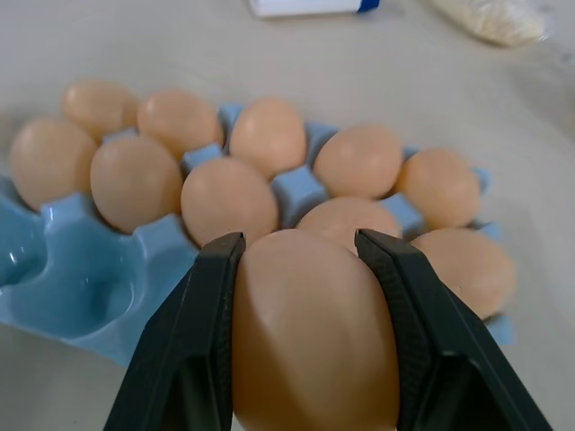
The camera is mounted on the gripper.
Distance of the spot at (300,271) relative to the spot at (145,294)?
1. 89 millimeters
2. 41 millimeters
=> 1
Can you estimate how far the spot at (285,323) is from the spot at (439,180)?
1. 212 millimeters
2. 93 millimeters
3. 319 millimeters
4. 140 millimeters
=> 4
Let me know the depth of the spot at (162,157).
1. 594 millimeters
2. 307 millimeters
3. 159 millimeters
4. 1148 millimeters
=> 3
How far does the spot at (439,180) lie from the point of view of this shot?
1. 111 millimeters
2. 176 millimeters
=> 2
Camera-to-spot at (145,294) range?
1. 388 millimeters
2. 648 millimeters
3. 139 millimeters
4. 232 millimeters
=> 3
